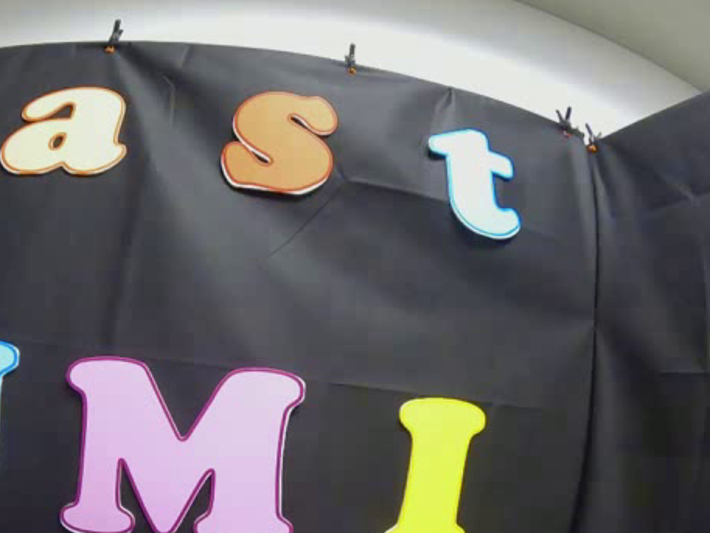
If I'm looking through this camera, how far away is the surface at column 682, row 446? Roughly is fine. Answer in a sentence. From the look of it, the surface at column 682, row 446 is 783 millimeters from the camera.
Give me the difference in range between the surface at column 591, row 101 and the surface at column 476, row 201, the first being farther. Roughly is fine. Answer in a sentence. Seen from the camera, the surface at column 591, row 101 lies further off than the surface at column 476, row 201 by about 292 millimeters.
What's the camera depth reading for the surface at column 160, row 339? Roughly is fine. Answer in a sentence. The distance between the camera and the surface at column 160, row 339 comes out to 737 millimeters.
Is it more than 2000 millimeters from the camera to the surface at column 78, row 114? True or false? False.
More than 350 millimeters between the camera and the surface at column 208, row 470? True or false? True.
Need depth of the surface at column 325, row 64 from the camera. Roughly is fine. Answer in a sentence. The distance between the camera and the surface at column 325, row 64 comes out to 1032 millimeters.
